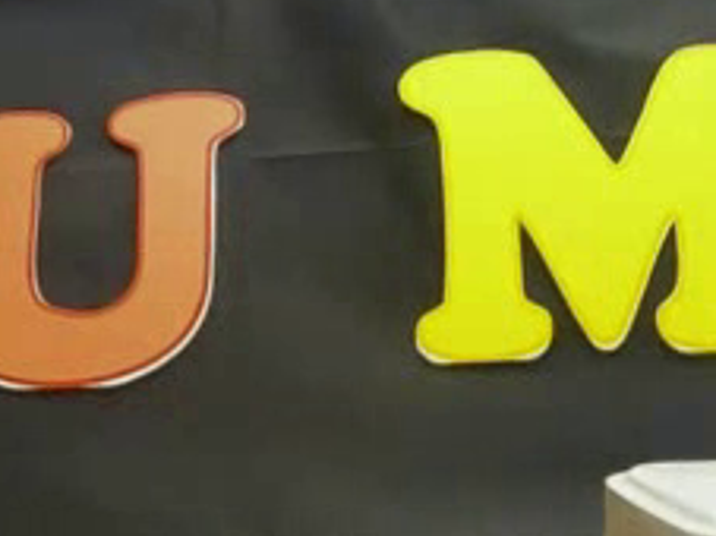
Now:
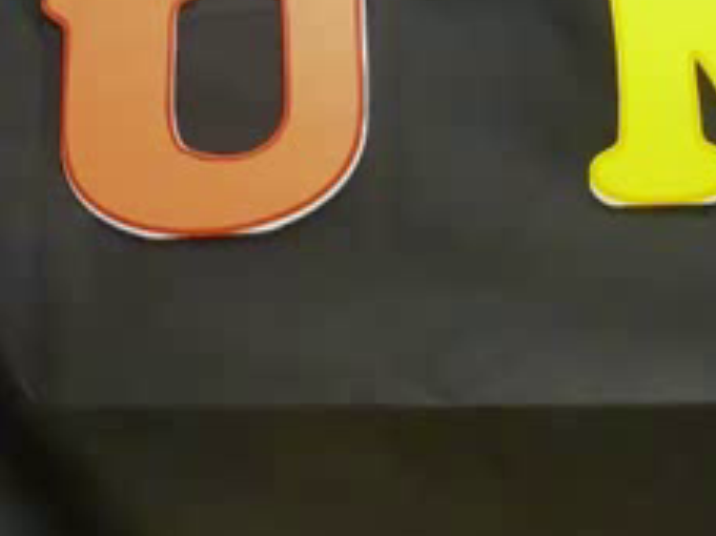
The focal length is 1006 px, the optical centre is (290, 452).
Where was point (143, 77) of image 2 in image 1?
[8, 231]
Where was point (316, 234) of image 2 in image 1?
[162, 388]
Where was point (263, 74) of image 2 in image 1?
[118, 232]
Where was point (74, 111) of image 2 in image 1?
out of view
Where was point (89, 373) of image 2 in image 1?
out of view
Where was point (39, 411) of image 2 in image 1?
out of view
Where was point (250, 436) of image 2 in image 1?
out of view
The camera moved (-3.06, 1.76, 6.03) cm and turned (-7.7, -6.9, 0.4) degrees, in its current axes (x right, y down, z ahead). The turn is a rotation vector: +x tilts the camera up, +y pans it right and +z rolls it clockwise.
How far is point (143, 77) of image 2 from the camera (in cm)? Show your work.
Same point in image 1: (8, 231)
Lens distortion: too large to triangulate
Depth by eye ≈ 82.6 cm
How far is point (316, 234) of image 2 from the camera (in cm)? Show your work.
Same point in image 1: (162, 388)
Lens distortion: too large to triangulate
Depth by eye ≈ 80.9 cm
